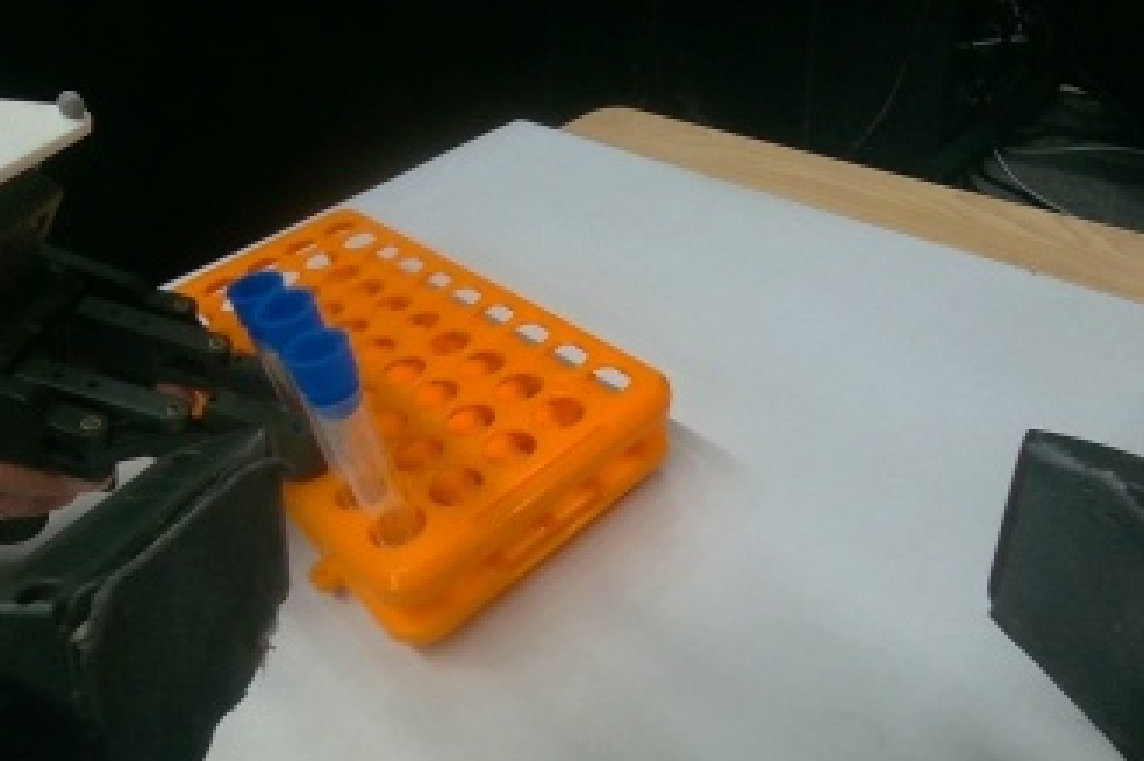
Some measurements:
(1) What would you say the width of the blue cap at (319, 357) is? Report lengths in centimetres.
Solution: 1.5 centimetres.
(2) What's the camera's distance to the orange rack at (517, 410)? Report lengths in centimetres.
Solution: 26.5 centimetres.
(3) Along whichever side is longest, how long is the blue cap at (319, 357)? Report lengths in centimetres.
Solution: 2.2 centimetres.
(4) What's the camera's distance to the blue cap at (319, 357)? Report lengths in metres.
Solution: 0.191 metres.
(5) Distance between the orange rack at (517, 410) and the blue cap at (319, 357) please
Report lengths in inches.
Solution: 3.5 inches.
